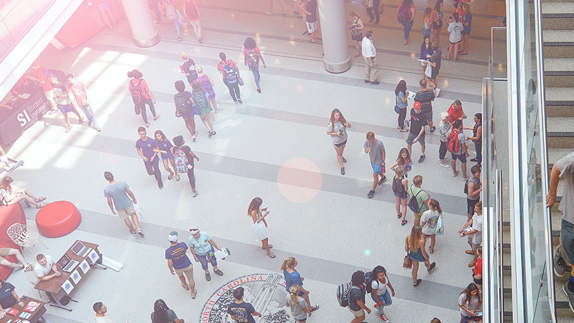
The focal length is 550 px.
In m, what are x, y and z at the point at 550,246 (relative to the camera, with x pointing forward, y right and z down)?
(3.77, 1.83, 0.59)

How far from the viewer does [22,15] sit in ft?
39.1

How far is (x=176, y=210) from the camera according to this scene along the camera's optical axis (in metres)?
11.0

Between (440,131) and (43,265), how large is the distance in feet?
24.6

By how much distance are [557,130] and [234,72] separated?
27.8 feet

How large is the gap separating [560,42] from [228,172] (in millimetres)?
7312

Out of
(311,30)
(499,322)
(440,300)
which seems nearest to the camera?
(499,322)

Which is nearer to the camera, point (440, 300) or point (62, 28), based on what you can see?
point (440, 300)

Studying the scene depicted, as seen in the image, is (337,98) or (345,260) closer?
(345,260)

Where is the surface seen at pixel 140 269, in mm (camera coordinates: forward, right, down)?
(9984, -2625, 1938)

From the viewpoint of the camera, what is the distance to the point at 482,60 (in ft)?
45.5

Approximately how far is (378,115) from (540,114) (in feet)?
27.0

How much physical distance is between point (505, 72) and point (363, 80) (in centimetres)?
512

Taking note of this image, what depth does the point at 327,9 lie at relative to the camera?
1314cm

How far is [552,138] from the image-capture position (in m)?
5.40

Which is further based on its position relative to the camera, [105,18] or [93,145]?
[105,18]

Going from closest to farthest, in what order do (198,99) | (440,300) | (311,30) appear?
(440,300), (198,99), (311,30)

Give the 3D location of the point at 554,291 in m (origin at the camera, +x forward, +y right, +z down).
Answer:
(3.77, 1.85, 0.90)

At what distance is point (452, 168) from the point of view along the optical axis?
35.8ft

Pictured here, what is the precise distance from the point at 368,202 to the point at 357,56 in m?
5.39

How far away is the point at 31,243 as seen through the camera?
10.4m

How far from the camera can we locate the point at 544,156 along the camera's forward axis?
4200 mm

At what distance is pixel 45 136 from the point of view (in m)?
13.4
